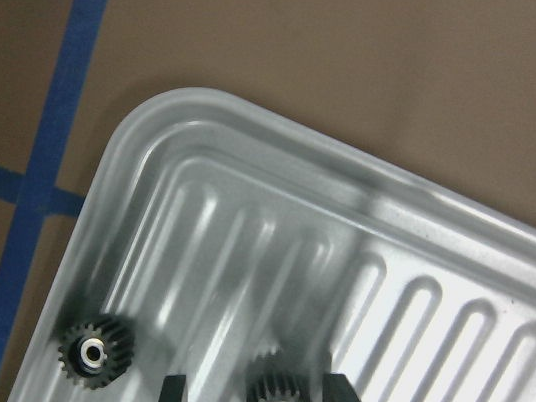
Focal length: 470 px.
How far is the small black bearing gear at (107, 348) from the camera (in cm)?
14.2
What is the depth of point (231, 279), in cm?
15.3
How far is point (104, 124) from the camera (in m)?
0.15
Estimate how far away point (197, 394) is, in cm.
15.9
